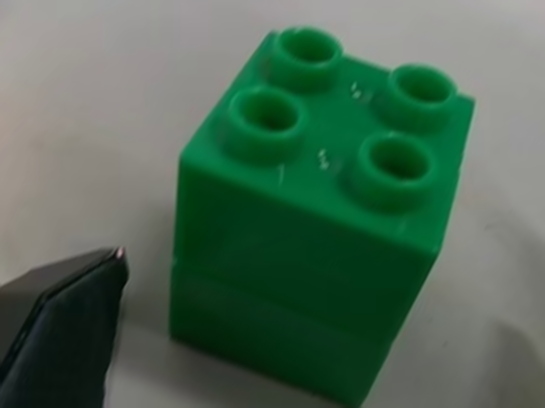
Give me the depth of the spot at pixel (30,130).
about 5.1in
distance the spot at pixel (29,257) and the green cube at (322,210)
about 2.3in
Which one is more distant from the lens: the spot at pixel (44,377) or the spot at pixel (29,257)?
the spot at pixel (29,257)
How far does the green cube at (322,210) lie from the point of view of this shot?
about 3.0in
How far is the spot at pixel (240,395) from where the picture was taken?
about 3.9in
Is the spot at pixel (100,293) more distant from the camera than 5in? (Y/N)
N
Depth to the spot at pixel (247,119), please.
about 3.2in
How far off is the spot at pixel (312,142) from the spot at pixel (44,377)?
about 1.6in
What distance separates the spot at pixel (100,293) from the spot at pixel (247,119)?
about 1.2in
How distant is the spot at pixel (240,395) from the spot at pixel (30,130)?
about 2.7in
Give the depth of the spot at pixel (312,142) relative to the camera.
about 3.2in
